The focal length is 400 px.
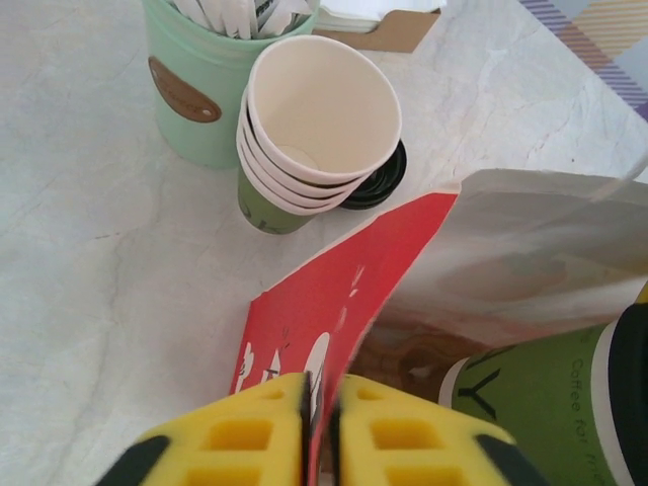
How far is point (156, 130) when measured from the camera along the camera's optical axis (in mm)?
345

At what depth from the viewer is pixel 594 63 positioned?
0.62 meters

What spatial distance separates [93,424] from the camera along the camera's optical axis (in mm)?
277

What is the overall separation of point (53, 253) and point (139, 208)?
7.0 cm

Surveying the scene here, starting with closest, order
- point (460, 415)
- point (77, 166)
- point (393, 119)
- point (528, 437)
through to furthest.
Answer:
point (460, 415) < point (528, 437) < point (393, 119) < point (77, 166)

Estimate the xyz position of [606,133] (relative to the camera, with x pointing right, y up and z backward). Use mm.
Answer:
(389, 150, -530)

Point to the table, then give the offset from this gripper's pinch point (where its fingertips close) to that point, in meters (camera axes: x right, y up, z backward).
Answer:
[101,263], offset (-0.168, 0.020, -0.212)

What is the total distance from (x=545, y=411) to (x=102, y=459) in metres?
0.28

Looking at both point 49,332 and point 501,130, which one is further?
point 501,130

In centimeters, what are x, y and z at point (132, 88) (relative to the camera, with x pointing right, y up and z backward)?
(-16.4, 13.8, -34.8)

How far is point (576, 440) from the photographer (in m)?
0.14

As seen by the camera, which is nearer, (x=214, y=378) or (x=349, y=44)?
(x=214, y=378)

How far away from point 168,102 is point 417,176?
252 millimetres

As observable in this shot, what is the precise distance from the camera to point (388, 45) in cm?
43.7

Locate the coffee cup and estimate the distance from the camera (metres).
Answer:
[537, 405], 0.162 metres

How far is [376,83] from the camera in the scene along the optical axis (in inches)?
9.26

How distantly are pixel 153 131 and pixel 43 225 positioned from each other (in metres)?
0.12

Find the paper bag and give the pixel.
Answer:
[334,304]

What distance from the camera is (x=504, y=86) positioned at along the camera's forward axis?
1.618 feet

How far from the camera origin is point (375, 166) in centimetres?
21.5
